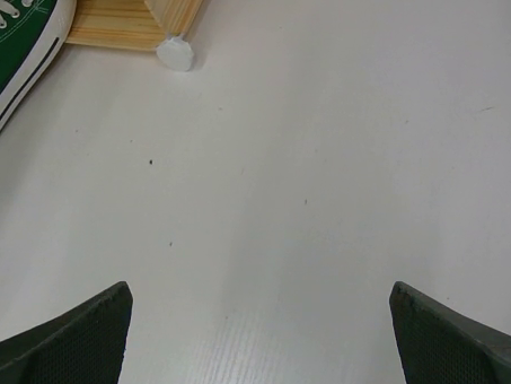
<question>Viewed in portrait after an anticlockwise quarter-turn, does the white round corner connector lie toward the bottom or top?</question>
<answer>bottom</answer>
<question>If you had to point to where the white round corner connector isn't, would you point left or right of centre?</question>
<answer>right</answer>
